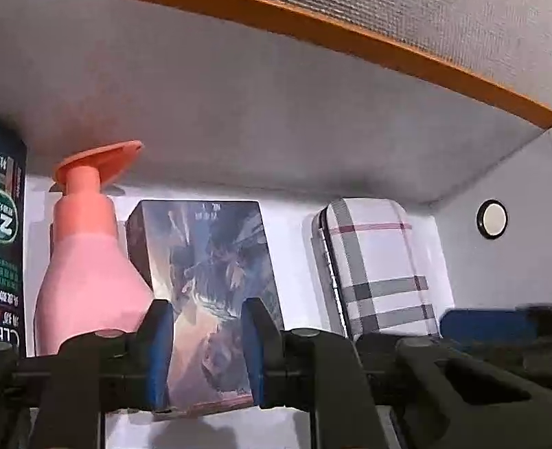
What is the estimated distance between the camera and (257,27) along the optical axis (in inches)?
6.36

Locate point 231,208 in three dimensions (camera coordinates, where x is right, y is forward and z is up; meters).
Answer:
(-0.019, 0.212, 0.007)

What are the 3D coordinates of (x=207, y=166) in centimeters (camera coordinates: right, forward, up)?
(-3.0, 22.7, 2.6)

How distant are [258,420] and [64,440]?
157 mm

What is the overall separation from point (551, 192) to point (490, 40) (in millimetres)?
106

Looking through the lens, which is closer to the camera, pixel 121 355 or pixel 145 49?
pixel 121 355

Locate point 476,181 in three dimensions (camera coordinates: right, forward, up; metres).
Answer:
(0.120, 0.290, 0.024)

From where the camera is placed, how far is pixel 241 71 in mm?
178

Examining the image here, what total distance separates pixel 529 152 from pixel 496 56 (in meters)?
0.079

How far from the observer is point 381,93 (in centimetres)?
20.6

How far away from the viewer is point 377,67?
19.1 centimetres

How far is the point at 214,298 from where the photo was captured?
19.5cm

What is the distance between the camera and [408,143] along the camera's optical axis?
24.5 cm

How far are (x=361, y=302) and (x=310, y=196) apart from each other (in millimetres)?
66

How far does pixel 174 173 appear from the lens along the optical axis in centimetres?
22.4

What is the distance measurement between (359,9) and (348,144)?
72mm

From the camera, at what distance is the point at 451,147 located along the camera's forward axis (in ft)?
0.840

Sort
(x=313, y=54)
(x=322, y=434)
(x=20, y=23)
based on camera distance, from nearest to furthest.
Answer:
1. (x=322, y=434)
2. (x=20, y=23)
3. (x=313, y=54)

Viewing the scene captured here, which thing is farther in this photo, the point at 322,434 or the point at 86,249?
the point at 86,249

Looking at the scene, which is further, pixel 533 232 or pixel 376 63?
pixel 533 232

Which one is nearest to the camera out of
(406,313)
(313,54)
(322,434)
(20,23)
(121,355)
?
(322,434)

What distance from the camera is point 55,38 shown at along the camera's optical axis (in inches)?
5.61

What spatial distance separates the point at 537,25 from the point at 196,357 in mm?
292
